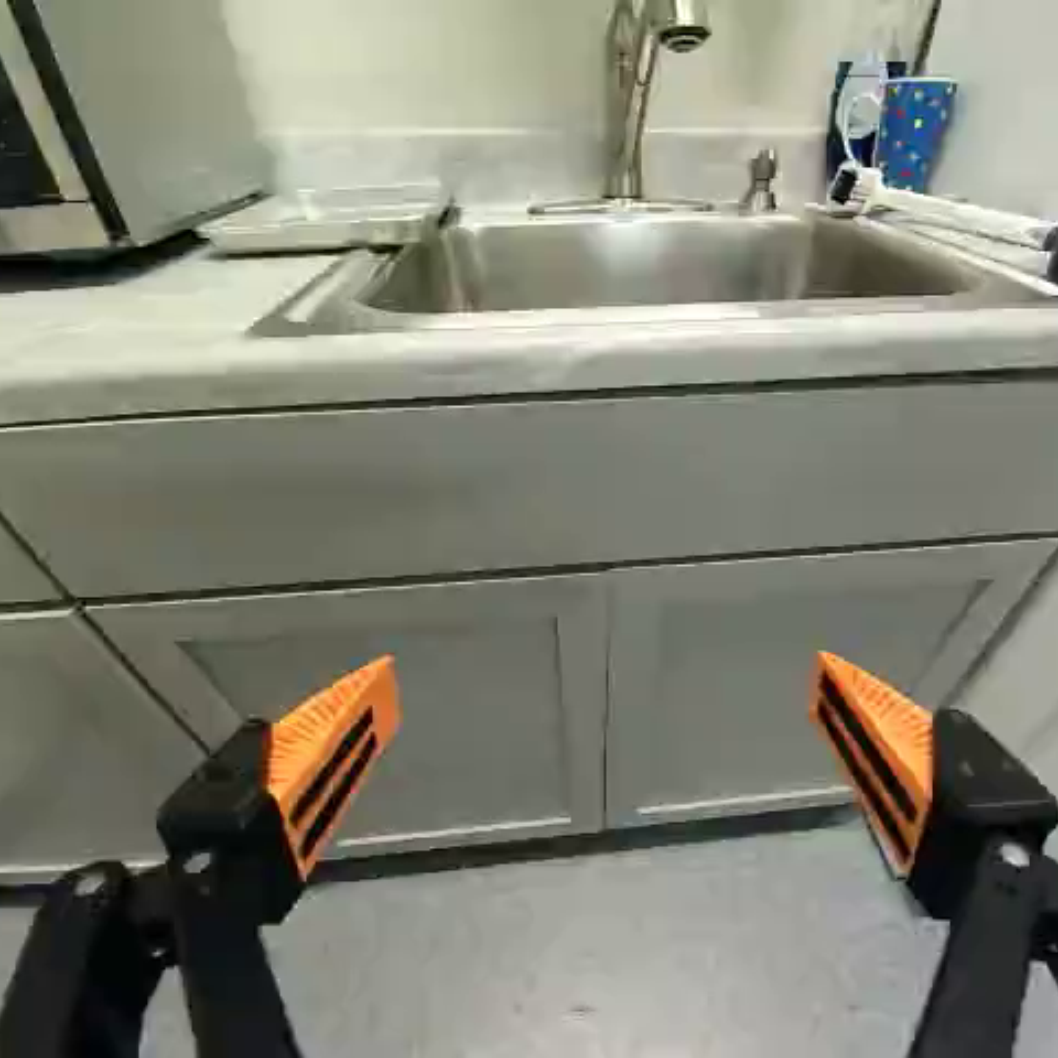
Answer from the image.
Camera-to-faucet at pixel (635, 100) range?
The camera is separated from the faucet at pixel (635, 100) by 65.2cm.
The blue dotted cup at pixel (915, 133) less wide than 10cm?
yep
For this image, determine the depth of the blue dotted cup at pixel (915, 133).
From the lens, the blue dotted cup at pixel (915, 133) is about 64.4cm away.
